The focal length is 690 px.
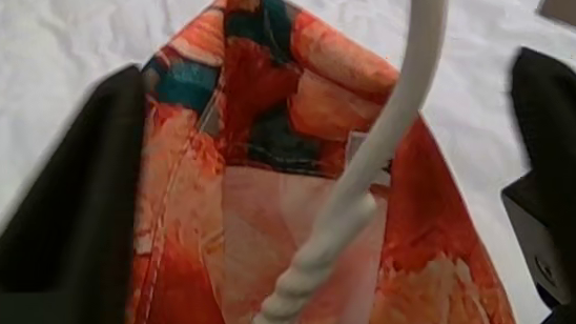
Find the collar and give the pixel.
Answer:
[269, 71]

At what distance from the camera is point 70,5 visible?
81.7 centimetres

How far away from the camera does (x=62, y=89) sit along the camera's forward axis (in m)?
0.721

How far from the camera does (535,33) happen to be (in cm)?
69.9

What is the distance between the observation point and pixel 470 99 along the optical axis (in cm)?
65.4

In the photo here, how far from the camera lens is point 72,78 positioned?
2.404 ft
